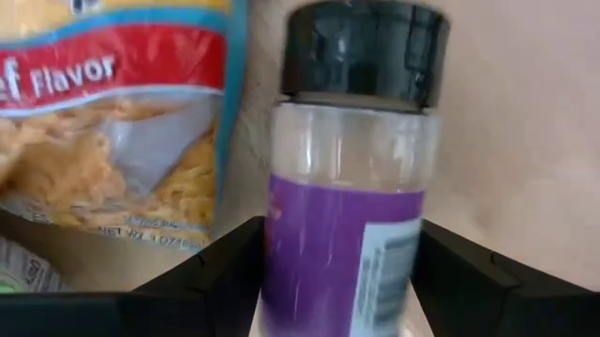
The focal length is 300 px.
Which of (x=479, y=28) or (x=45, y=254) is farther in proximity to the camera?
(x=45, y=254)

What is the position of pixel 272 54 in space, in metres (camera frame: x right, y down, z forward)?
(-0.011, -0.043, 0.112)

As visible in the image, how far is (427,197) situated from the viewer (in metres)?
0.12

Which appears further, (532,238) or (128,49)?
(532,238)

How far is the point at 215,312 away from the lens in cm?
6.2

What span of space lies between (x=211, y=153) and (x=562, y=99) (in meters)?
0.13

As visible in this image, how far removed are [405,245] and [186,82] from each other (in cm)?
7.3

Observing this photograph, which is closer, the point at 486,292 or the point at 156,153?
the point at 486,292

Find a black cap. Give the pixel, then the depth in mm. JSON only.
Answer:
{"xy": [361, 47], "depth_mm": 60}

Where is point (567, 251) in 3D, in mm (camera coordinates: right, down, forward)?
(111, 33, 125)

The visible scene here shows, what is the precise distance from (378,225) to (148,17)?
77 mm

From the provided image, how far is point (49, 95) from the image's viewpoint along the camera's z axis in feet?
0.27

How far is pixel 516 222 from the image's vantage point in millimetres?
123

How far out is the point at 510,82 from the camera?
0.11 m

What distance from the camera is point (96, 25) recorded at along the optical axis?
77mm

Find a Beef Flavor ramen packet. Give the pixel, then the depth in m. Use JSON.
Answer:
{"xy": [113, 122], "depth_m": 0.084}

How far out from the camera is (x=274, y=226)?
0.07 m

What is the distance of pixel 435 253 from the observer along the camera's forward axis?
0.266 feet

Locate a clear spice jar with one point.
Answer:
(347, 187)
